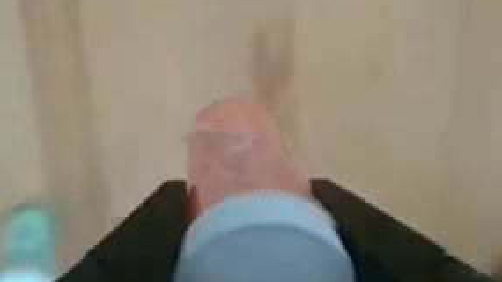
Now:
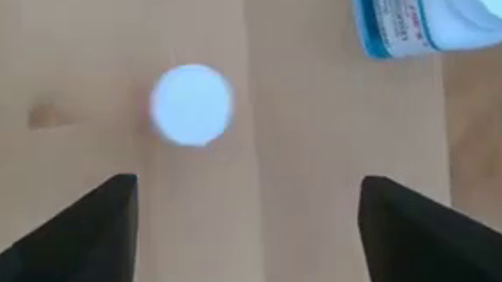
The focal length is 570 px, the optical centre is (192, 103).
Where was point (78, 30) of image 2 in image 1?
out of view
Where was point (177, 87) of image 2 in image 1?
out of view
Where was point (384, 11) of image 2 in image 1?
out of view
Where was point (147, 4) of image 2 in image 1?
out of view
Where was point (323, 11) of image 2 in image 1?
out of view
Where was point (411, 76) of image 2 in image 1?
out of view
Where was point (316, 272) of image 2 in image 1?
out of view
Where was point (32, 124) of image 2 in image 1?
out of view
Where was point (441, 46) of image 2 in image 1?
out of view
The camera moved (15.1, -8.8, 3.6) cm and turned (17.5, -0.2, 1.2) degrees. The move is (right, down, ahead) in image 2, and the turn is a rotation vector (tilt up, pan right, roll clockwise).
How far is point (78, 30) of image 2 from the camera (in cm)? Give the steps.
In image 1: out of view, so can't triangulate
Depth ≈ 23.6 cm
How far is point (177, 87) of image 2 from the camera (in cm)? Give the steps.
In image 1: out of view, so can't triangulate
Depth ≈ 18.3 cm
